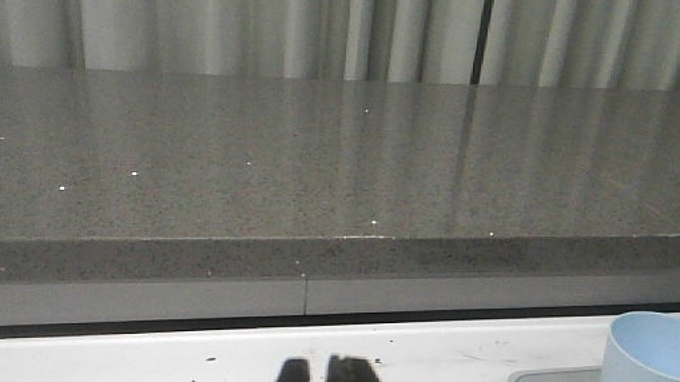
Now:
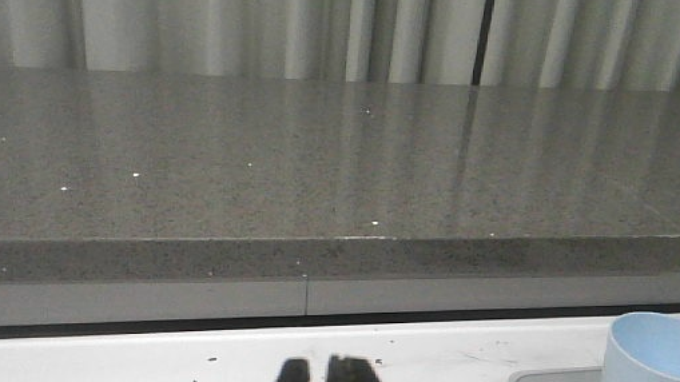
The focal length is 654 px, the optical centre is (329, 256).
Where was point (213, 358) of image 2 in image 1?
[211, 358]
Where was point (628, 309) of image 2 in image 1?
[627, 308]
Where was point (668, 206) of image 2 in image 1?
[668, 205]
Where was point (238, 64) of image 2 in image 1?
[237, 63]
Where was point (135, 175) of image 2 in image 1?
[134, 174]
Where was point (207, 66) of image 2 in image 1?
[206, 65]
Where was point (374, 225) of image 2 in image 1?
[373, 224]
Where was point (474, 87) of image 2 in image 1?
[473, 86]
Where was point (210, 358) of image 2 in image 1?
[209, 358]
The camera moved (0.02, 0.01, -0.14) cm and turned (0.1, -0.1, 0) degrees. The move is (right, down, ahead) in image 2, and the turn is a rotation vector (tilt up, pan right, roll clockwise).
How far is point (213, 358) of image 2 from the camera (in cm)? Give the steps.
Same point in image 1: (211, 358)
Lens distortion: small
Corrected for the turn = (211, 358) rotated by (-0.1, 0.1, 0) degrees = (212, 359)
Disparity in x = 212 − 213 = -1 px, too small to triangulate
Depth ≈ 56.8 cm
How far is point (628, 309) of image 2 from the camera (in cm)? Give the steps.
Same point in image 1: (627, 308)
Lens distortion: small
Corrected for the turn = (627, 308) rotated by (-0.1, 0.1, 0) degrees = (628, 309)
Disparity in x = 628 − 628 = 0 px, too small to triangulate
Depth ≈ 68.7 cm
